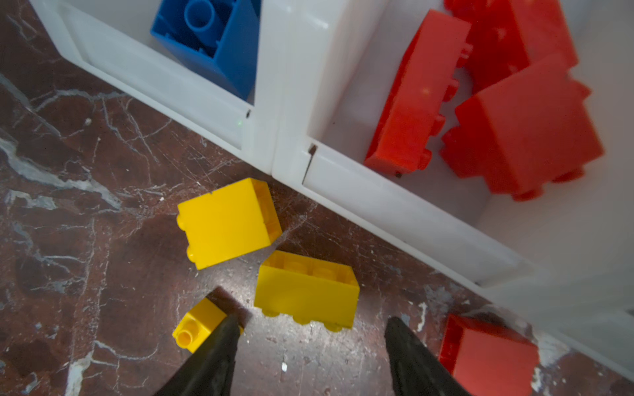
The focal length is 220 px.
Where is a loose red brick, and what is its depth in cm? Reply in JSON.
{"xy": [487, 356], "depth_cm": 11.7}
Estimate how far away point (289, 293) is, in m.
0.106
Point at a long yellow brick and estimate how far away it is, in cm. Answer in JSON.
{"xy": [305, 291], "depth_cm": 10.6}
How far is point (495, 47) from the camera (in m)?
0.104
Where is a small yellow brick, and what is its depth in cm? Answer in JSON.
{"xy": [198, 325], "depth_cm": 12.2}
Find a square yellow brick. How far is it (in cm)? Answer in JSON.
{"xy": [226, 222], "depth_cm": 10.8}
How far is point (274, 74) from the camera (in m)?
0.071
